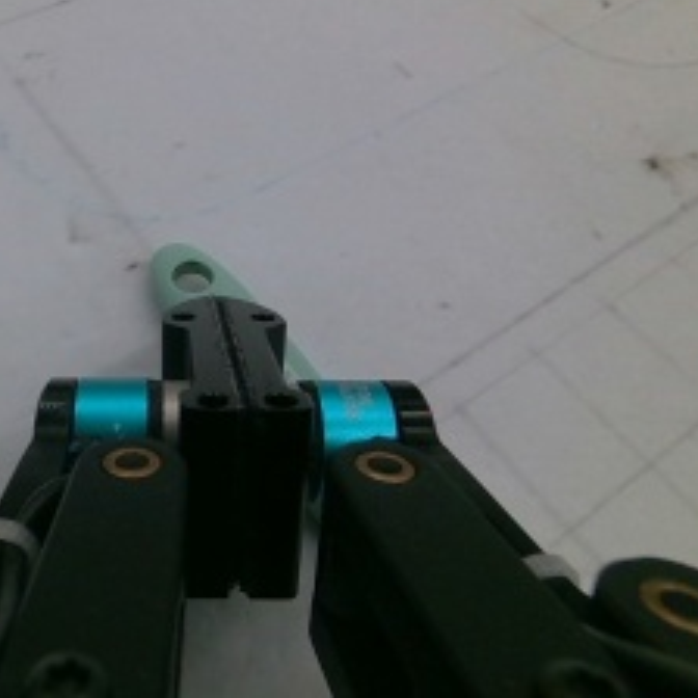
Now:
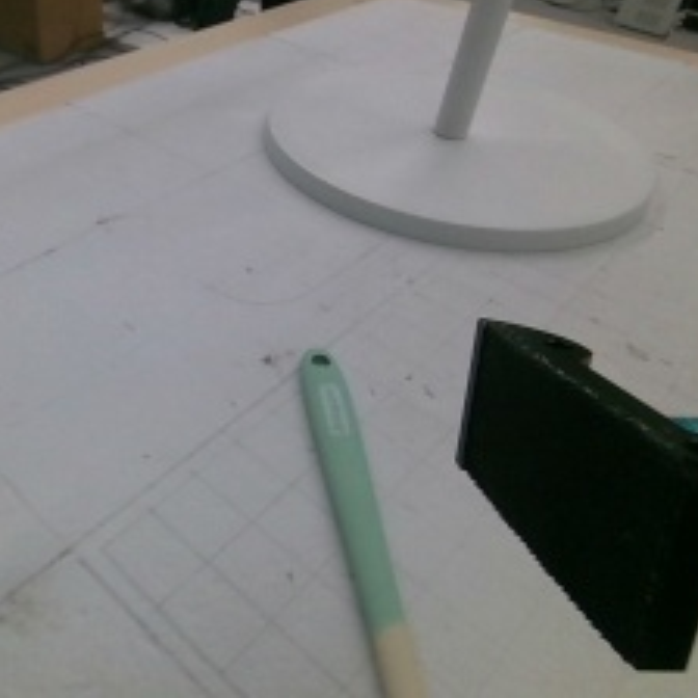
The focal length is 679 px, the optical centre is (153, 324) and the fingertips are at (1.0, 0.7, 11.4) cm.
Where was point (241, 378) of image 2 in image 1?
[609, 190]
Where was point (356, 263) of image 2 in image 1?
out of view
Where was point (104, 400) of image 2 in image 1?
[365, 191]
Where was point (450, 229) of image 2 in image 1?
out of view
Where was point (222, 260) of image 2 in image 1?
out of view
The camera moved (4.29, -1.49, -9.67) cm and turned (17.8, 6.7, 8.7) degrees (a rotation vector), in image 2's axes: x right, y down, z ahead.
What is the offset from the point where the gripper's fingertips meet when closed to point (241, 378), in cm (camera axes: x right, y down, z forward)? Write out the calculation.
Match in image 1: (609, 190)
Lens distortion: small
Corrected for the turn = (609, 190) rotated by (-17.8, -6.7, -8.7) degrees = (485, 348)
Shift in x = 485 − 241 = 244 px
Pixels from centre = 485 − 153 = 332 px
Depth = (focal length × move right − pixels from centre × move ahead) / shift = (679 × 4.29 − 332 × (-9.67)) / 244 = (2912.91 − (-3210.44)) / 244 = 6123.35 / 244 = 25.1 cm
Right of the camera = (x − centre x) × depth / focal length = (241 − 153) × 25.1 / 679 = 3.3 cm
Down from the camera = (y − centre y) × depth / focal length = (378 − 324) × 25.1 / 679 = 2.0 cm
From the fingertips = (right, down, depth) − fingertips = (3.3, 2.0, 25.1) − (1.0, 0.7, 11.4) = (2.3, 1.3, 13.7) cm
If I closed now, would that point be between the fingertips? no
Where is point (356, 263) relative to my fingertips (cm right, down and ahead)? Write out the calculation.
Match in image 1: out of view, so can't triangulate
Depth ≈ 30.6 cm
Right of the camera = (x − centre x) × depth / focal length = (356 − 153) × 30.6 / 679 = 9.1 cm
Down from the camera = (y − centre y) × depth / focal length = (263 − 324) × 30.6 / 679 = -2.7 cm
From the fingertips = (right, down, depth) − fingertips = (9.1, -2.7, 30.6) − (1.0, 0.7, 11.4) = (8.1, -3.4, 19.2) cm
If I closed now, would that point be between the fingertips? no
